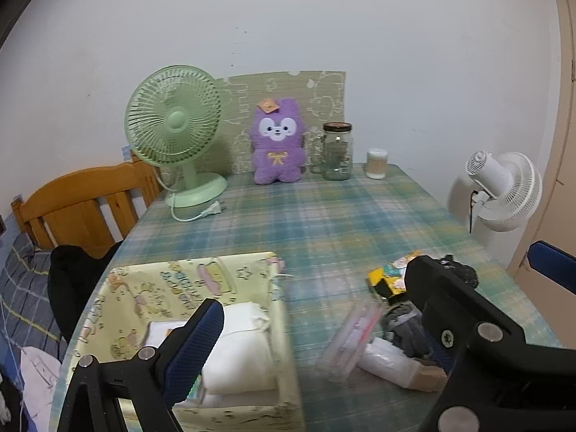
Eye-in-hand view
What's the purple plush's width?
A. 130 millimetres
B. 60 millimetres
A.
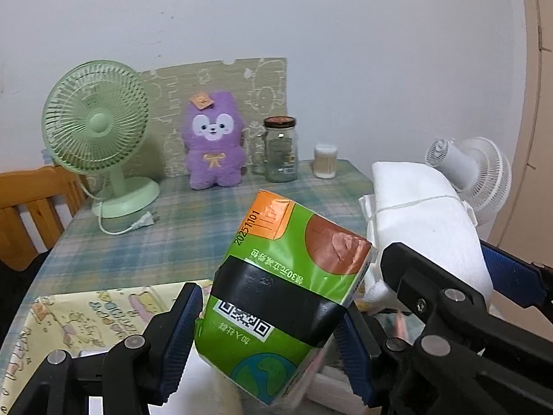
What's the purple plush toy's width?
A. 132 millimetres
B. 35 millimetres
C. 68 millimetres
A.
